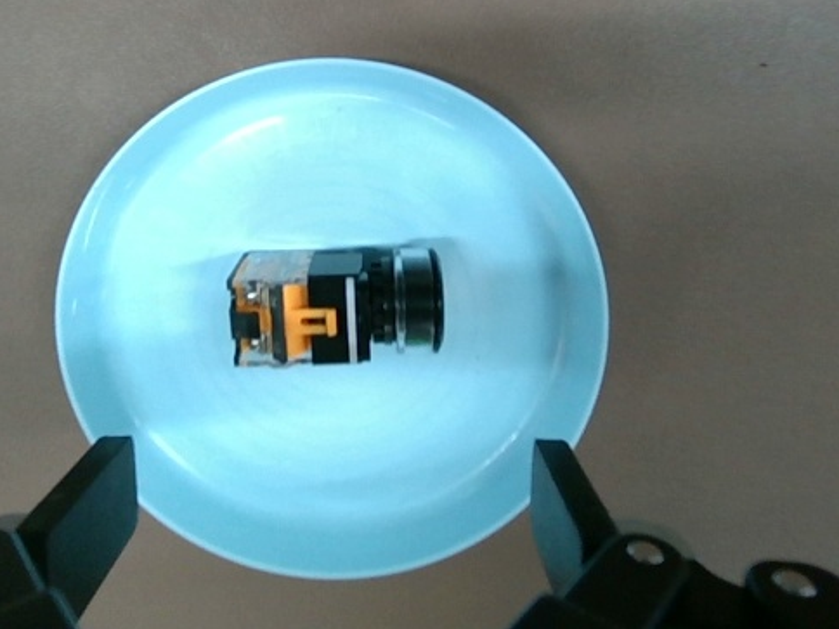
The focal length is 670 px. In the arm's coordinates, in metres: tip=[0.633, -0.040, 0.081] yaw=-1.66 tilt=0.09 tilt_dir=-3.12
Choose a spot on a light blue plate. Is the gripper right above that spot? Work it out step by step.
Light blue plate: at (373, 466)
Going straight down, the gripper lands at: (345, 355)
Gap right in the picture: about 0.009 m
Gap up in the picture: about -0.045 m
Picture right, in the arm's axes = (cos(yaw), sin(yaw)) = (cos(-1.66), sin(-1.66)) = (-0.089, -0.996)
Picture up, in the arm's axes = (-sin(yaw), cos(yaw)) = (0.996, -0.089)
Move = gap right * picture right + gap up * picture up = 0.009 * (-0.089, -0.996) + (-0.045) * (0.996, -0.089) = (-0.046, -0.005) m
New position = tip + move = (0.633, -0.040) + (-0.046, -0.005) = (0.587, -0.045) m
Distance to move = sqrt((-0.046)^2 + (-0.005)^2) = 0.046 m
Lined up (within 0.02 m)? 0.046 >= 0.02, so no
